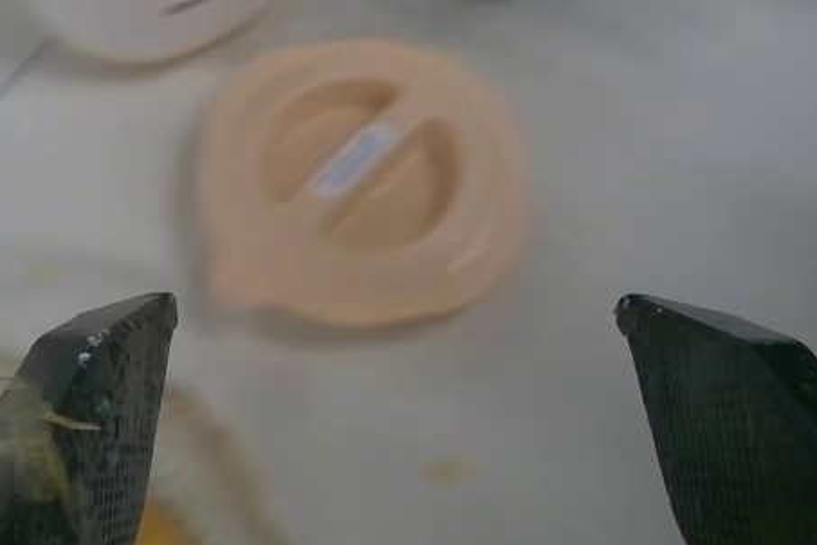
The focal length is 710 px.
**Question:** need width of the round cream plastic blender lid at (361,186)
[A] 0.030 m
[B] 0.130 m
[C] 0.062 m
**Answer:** B

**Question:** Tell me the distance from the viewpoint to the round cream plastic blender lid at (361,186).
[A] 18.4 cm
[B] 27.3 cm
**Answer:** B

